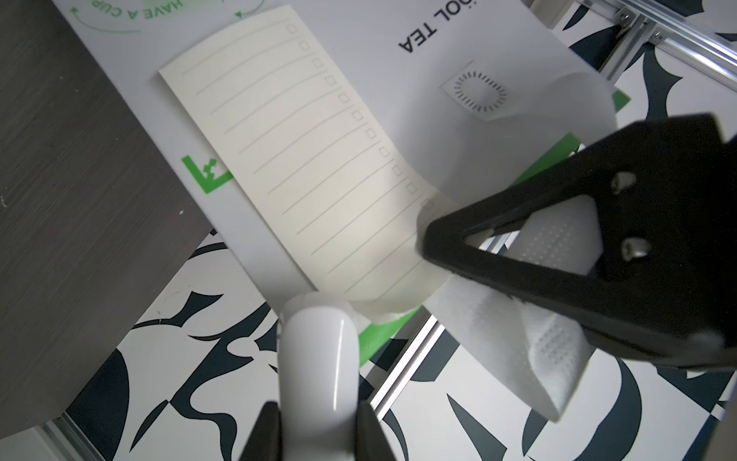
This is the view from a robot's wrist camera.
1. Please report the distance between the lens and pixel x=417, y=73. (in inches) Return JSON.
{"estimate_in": 6.0}
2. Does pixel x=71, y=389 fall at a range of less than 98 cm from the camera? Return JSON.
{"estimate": true}
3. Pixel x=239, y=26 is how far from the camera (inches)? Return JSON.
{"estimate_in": 5.5}
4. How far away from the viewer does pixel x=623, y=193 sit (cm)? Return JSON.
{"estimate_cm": 11.4}
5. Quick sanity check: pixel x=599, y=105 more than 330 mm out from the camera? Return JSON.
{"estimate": false}
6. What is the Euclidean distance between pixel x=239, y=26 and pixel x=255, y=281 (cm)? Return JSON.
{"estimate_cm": 11.1}
